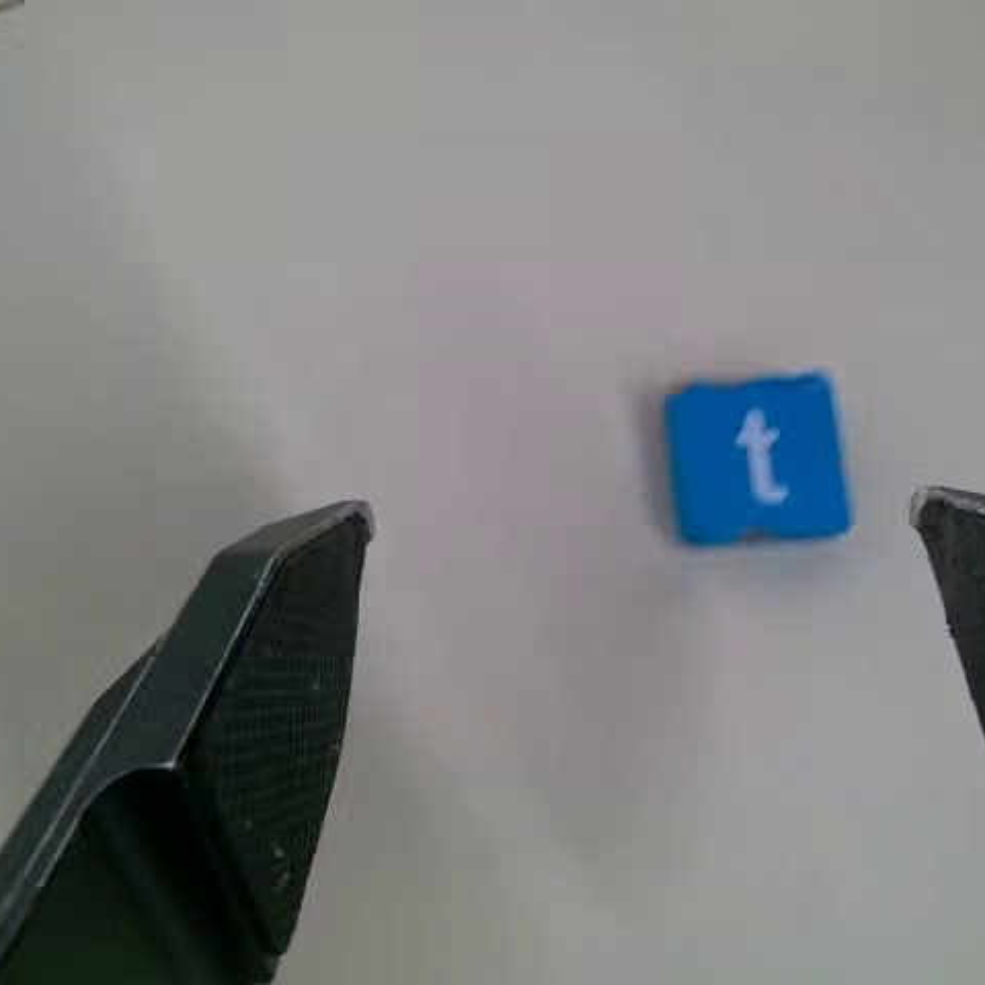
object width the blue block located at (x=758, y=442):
3.0 cm
